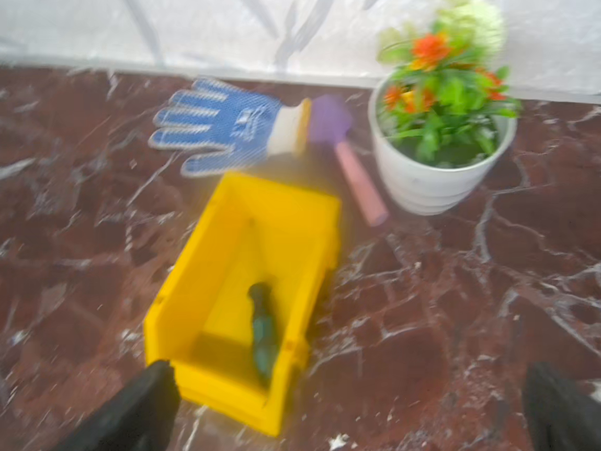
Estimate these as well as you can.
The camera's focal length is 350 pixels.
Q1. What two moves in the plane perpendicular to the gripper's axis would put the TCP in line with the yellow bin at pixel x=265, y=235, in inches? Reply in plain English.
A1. Aligning the claw with the yellow bin at pixel x=265, y=235 in gripper coordinates takes 3.8 in left and 5.8 in down.

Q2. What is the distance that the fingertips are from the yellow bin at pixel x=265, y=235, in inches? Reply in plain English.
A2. The separation between the fingertips and the yellow bin at pixel x=265, y=235 measures 12.7 in.

